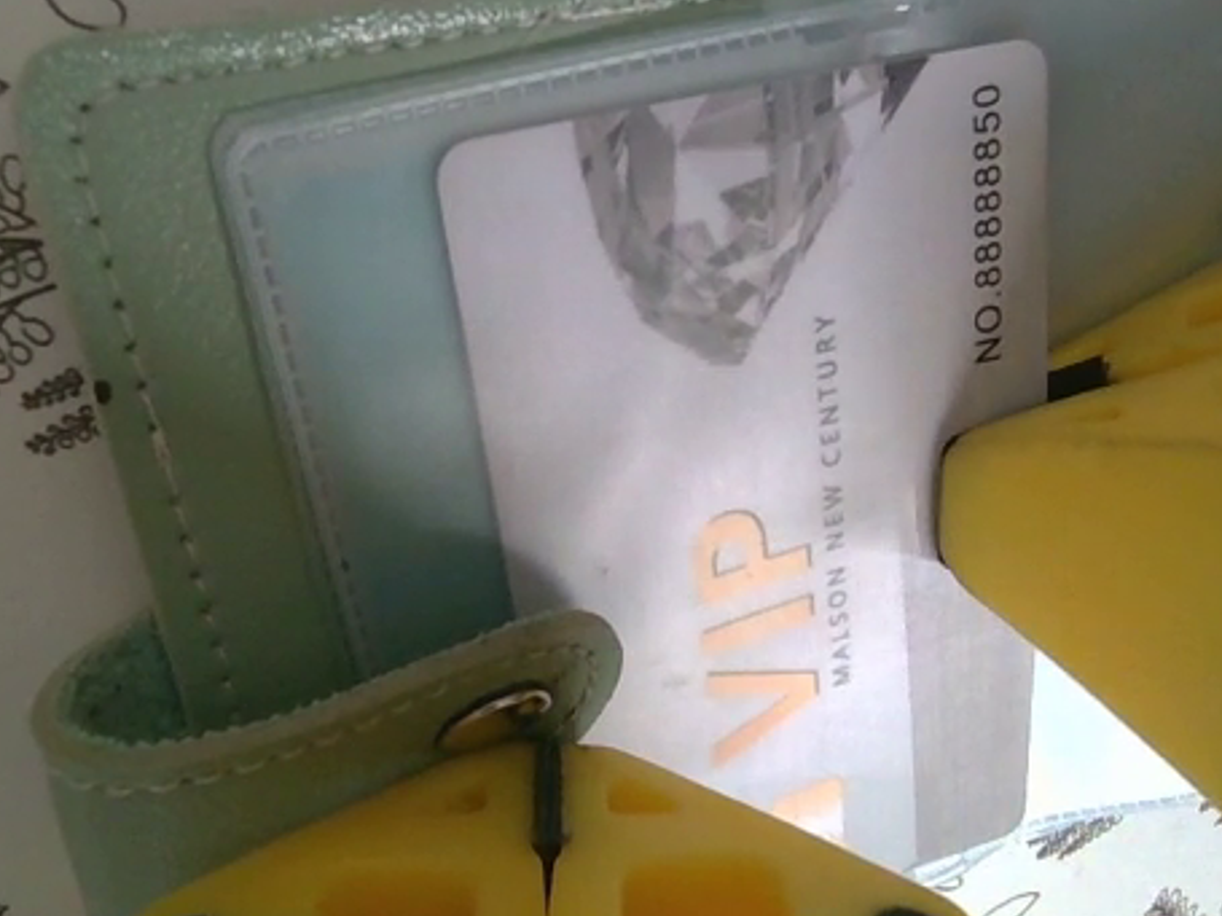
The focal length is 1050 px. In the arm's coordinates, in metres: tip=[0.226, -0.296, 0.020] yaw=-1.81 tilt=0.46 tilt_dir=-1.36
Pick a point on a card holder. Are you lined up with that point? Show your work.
Card holder: pixel (154, 307)
Where the gripper would land: (513, 757)
Error right in the picture ≈ -0.028 m
Error up in the picture ≈ 0.046 m
Picture right, in the arm's axes = (cos(yaw), sin(yaw)) = (cos(-1.81), sin(-1.81)) = (-0.237, -0.972)
Picture up, in the arm's axes = (-sin(yaw), cos(yaw)) = (0.972, -0.237)
Move = error right × picture right + error up × picture up = -0.028 × (-0.237, -0.972) + 0.046 × (0.972, -0.237) = (0.051, 0.016) m
Goal = tip + move = (0.226, -0.296) + (0.051, 0.016) = (0.277, -0.280) m
Length of the move = √(0.051² + 0.016²) = 0.053 m
Lined up (within 0.02 m)? 0.053 ≥ 0.02, so no
